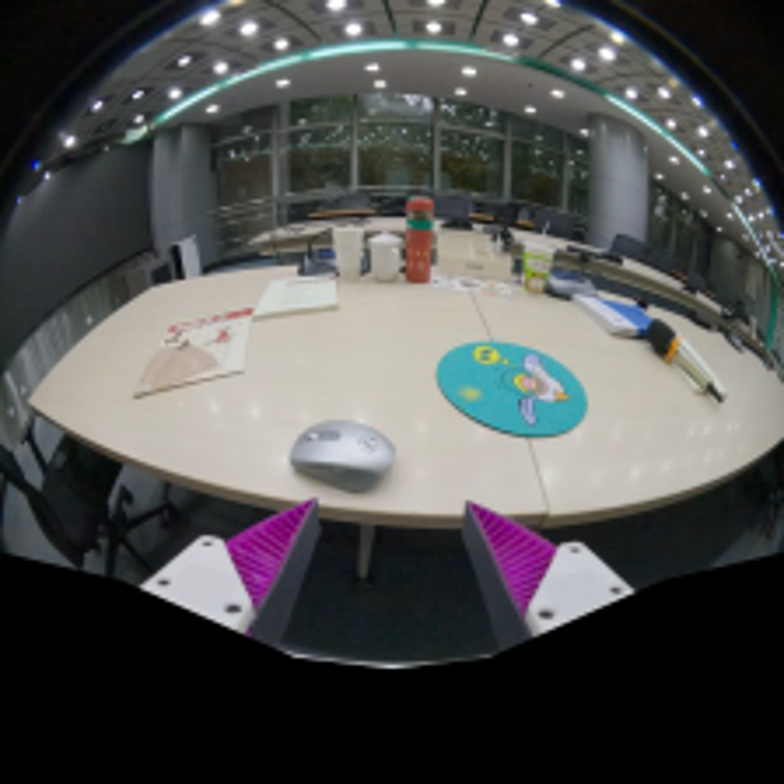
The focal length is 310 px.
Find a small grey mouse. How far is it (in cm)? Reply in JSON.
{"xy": [348, 456], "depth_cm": 25.6}
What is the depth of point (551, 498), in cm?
24.9
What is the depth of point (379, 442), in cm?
27.4
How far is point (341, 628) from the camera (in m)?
0.715
